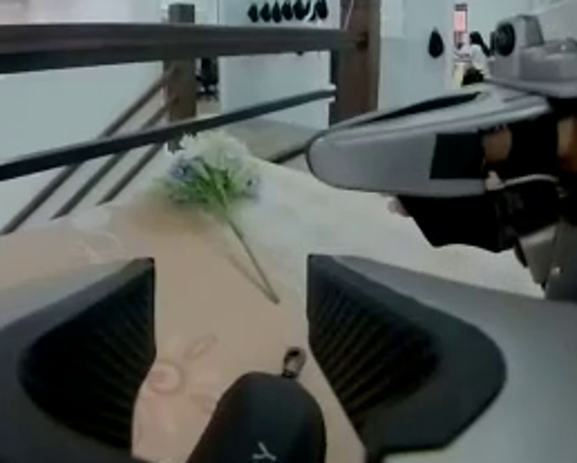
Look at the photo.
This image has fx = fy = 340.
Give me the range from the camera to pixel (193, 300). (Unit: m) 0.34 m
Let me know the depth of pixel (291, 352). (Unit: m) 0.30 m
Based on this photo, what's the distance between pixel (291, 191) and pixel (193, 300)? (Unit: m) 0.27 m
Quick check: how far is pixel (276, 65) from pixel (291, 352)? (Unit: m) 4.03 m
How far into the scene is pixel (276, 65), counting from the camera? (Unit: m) 3.74 m
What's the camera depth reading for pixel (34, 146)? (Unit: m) 1.64 m
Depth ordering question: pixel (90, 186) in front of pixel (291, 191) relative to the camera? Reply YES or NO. NO
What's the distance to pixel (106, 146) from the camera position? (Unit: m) 0.58 m
